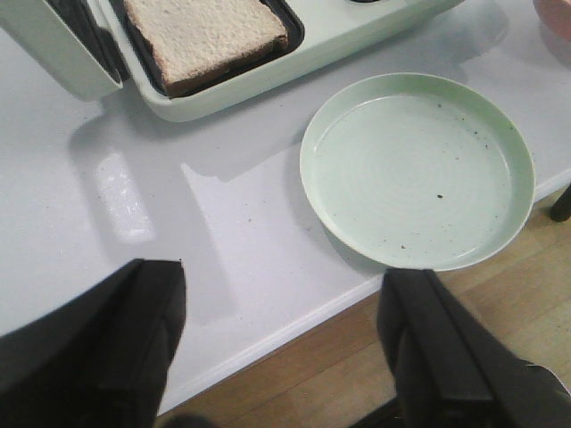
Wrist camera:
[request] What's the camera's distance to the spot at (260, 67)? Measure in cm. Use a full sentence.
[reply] The distance from the camera to the spot at (260, 67) is 35.9 centimetres.
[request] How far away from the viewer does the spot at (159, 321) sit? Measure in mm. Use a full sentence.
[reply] The distance from the camera to the spot at (159, 321) is 89 millimetres.
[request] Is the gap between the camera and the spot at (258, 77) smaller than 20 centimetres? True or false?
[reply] false
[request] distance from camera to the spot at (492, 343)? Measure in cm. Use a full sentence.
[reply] The estimated depth of the spot at (492, 343) from the camera is 8.2 centimetres.
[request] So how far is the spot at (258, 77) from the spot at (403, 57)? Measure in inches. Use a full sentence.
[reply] The actual distance between the spot at (258, 77) and the spot at (403, 57) is close to 6.2 inches.
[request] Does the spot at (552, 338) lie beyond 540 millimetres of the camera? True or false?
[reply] true
